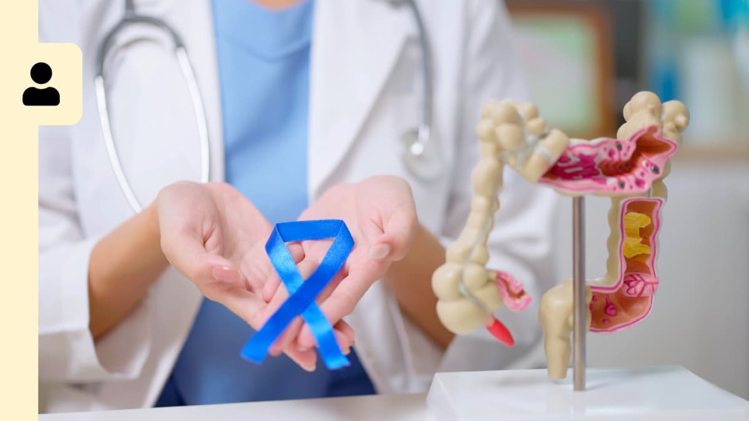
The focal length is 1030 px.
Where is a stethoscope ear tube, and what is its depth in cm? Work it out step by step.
Pixel: (192, 96)
Edges: (141, 208), (143, 17)
Apparent span = sqrt((143 - 141)^2 + (208 - 17)^2) = 191 px
Real span ≈ 18.1 cm
Distance from the camera = focal length * real span / apparent span = 1030 * 18.1 / 191 = 97.6 cm
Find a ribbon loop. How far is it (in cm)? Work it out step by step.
Pixel: (304, 289)
Edges: (261, 362), (318, 221)
Apparent span = sqrt((318 - 261)^2 + (362 - 221)^2) = 152 px
Real span ≈ 10.4 cm
Distance from the camera = focal length * real span / apparent span = 1030 * 10.4 / 152 = 70.5 cm
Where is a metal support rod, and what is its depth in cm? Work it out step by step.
Pixel: (578, 292)
Edges: (578, 198), (578, 390)
Apparent span = 390 - 198 = 192 px
Real span ≈ 13.5 cm
Distance from the camera = focal length * real span / apparent span = 1030 * 13.5 / 192 = 72.4 cm
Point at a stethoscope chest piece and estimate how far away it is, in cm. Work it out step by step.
Pixel: (422, 154)
Edges: (411, 130), (433, 179)
Apparent span = sqrt((433 - 411)^2 + (179 - 130)^2) = 54 px
Real span ≈ 5.4 cm
Distance from the camera = focal length * real span / apparent span = 1030 * 5.4 / 54 = 103.0 cm
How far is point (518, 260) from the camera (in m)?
1.052
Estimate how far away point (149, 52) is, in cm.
99.7
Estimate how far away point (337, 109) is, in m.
1.022
